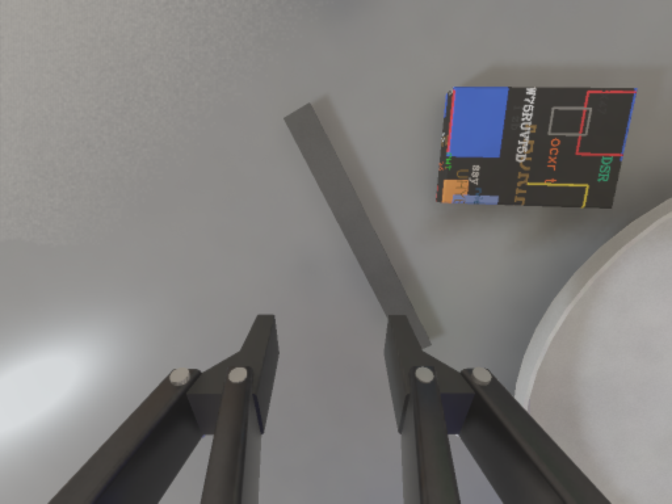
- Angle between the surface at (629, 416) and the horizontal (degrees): 0
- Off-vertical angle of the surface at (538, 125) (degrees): 90
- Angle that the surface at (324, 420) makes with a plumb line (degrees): 90
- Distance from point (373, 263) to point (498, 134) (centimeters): 7
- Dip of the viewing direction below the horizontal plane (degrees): 77
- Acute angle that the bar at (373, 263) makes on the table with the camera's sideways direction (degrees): 62
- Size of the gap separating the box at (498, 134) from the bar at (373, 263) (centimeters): 3
